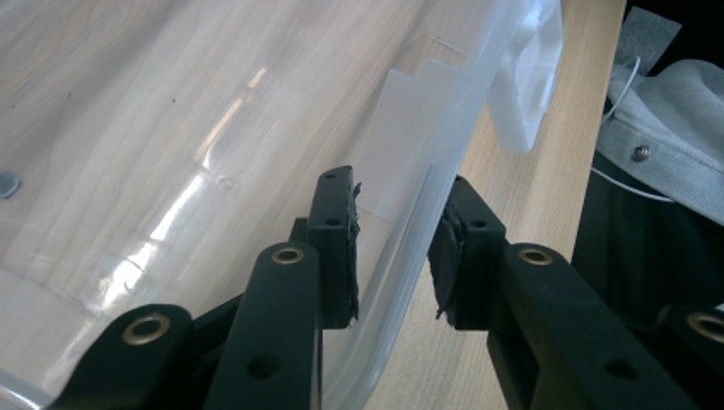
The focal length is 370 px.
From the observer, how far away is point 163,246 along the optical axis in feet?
0.525

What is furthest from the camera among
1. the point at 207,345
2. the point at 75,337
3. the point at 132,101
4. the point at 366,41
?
the point at 366,41

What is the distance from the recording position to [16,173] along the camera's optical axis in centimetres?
16.1

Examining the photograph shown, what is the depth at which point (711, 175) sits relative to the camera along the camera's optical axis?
0.655 ft

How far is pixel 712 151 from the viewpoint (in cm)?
20.5

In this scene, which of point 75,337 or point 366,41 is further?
point 366,41

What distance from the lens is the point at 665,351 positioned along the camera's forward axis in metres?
0.060

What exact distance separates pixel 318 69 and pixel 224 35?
0.181 feet

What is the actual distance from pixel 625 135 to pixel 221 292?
0.856ft

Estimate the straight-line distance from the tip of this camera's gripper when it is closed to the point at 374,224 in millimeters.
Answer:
73

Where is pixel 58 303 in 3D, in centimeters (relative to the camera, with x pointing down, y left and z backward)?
(3.9, 12.0, -14.6)

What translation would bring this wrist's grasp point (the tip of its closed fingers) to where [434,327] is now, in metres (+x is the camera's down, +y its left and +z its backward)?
(0.060, -0.028, -0.060)

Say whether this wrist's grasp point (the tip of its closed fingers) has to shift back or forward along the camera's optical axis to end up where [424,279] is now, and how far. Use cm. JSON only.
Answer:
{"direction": "forward", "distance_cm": 6.8}

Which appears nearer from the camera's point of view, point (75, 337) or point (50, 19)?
point (75, 337)

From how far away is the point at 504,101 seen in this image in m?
0.128

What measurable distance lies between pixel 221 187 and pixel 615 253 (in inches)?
8.32

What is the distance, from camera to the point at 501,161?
0.205 m

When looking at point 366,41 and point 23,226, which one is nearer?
point 23,226

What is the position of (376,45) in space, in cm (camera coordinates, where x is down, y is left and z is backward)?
(-9.5, -0.9, -22.0)

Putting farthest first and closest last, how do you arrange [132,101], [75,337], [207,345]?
[132,101] → [75,337] → [207,345]

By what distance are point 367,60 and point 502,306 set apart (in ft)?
0.576

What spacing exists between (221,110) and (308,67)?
0.176 ft

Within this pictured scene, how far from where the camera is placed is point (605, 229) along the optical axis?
21.1 centimetres

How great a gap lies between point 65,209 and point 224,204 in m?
0.066

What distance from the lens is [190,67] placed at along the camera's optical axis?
0.193 meters

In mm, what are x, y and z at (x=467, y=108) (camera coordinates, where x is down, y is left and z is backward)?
(-23, -25, -87)

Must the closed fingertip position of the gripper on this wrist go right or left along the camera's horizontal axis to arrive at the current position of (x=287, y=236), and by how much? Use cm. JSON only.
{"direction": "left", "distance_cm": 3.9}
